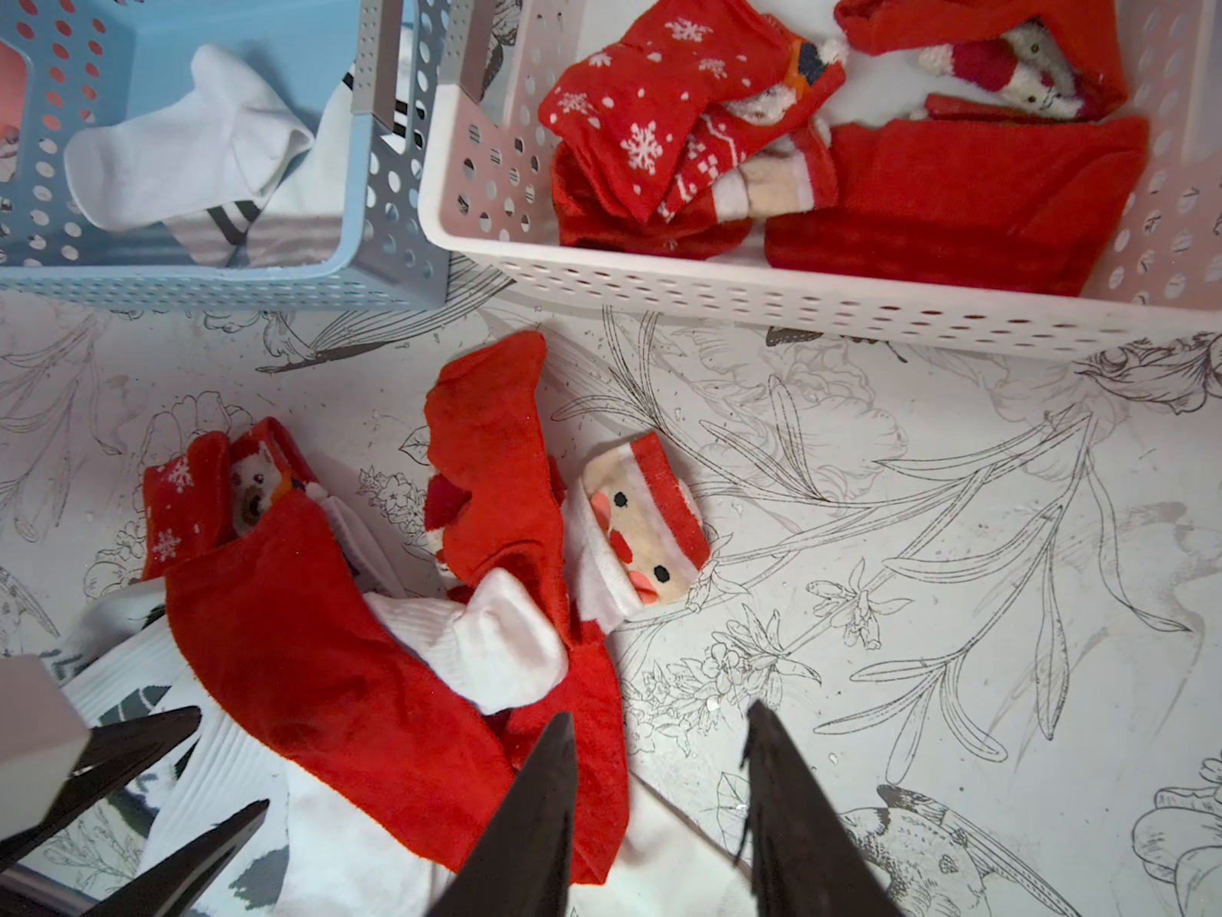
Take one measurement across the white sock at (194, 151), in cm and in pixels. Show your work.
True size ~ 15.0 cm
Endpoints: (93, 223), (276, 94)
Apparent size = sqrt((276 - 93)**2 + (223 - 94)**2) = 224 px
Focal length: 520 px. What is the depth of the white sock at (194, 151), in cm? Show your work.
Distance = focal length * true size / apparent size = 520 * 15.0 / 224 = 34.8 cm
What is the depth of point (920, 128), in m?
0.232
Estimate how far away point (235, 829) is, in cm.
19.5
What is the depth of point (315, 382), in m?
0.320
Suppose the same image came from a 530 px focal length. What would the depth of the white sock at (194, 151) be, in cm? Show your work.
Distance = focal length * true size / apparent size = 530 * 15.0 / 224 = 35.5 cm
